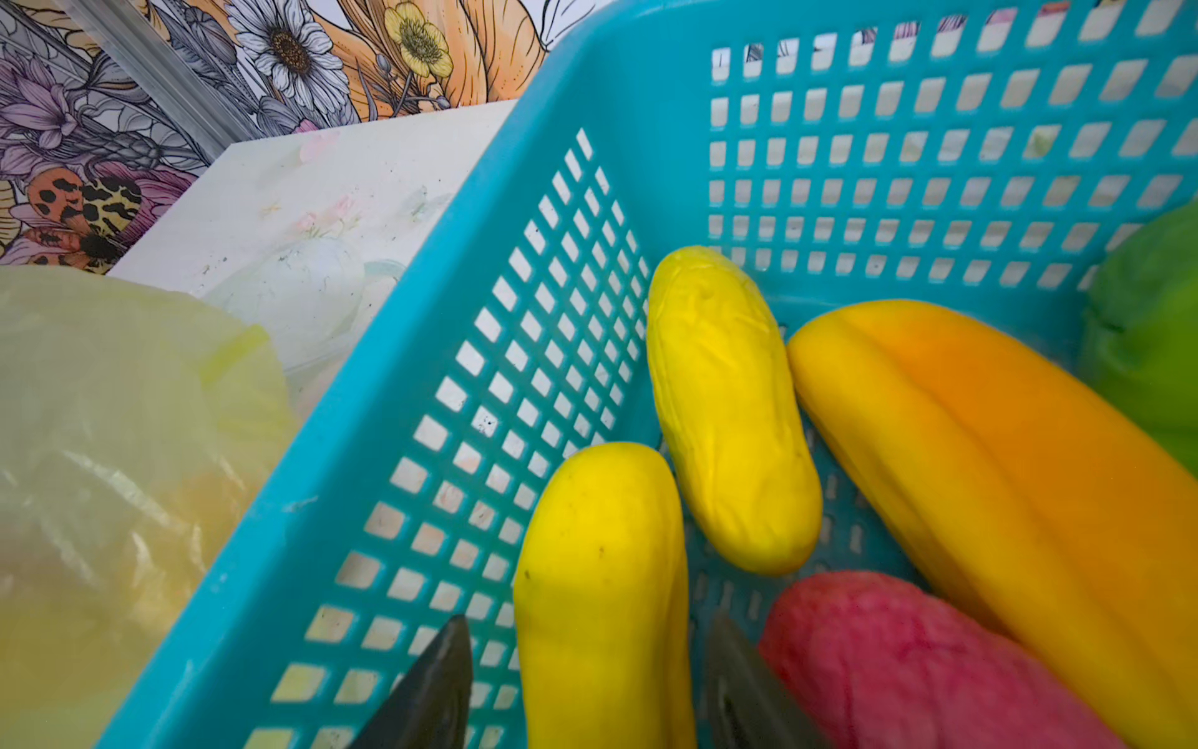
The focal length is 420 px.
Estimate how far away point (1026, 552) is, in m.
0.091
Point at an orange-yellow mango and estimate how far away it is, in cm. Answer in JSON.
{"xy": [1005, 454], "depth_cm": 10.1}
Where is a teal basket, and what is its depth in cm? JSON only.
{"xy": [454, 362], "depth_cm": 10.7}
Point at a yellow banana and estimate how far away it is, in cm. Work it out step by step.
Location: (603, 584)
Opposite edges: (514, 602), (687, 594)
Size in pixels = sqrt((687 - 514)**2 + (602 - 594)**2) = 173 px
Physical size ~ 4.5 cm
Distance from the camera = focal length * physical size / size in pixels = 420 * 4.5 / 173 = 10.9 cm
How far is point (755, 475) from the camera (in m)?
0.115
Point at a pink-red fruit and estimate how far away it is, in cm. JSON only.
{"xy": [908, 662], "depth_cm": 7.8}
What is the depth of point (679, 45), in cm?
14.6
